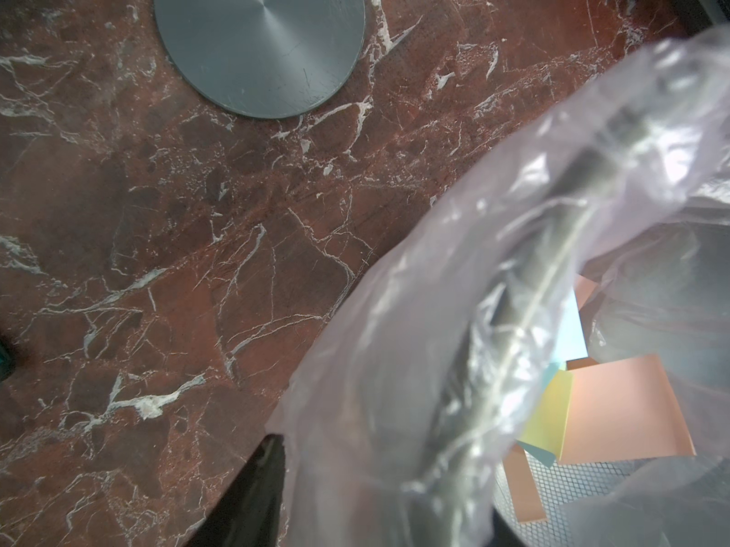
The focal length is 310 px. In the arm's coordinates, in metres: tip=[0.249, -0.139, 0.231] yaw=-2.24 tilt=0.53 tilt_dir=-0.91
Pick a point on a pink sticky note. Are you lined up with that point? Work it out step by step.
Pink sticky note: pixel (627, 422)
Going straight down, the gripper lands at: (321, 333)
Gap right in the image ≈ 0.181 m
Gap up in the image ≈ -0.034 m
Image right, in the arm's axes = (cos(yaw), sin(yaw)) = (cos(-2.24), sin(-2.24)) = (-0.620, -0.784)
Image up, in the arm's axes = (-sin(yaw), cos(yaw)) = (0.784, -0.620)
Move = gap right × image right + gap up × image up = 0.181 × (-0.620, -0.784) + (-0.034) × (0.784, -0.620) = (-0.139, -0.121) m
Goal = tip + move = (0.249, -0.139) + (-0.139, -0.121) = (0.110, -0.260) m
Distance to move = √((-0.139)² + (-0.121)²) = 0.184 m
Lined up (within 0.02 m)? 0.184 ≥ 0.02, so no
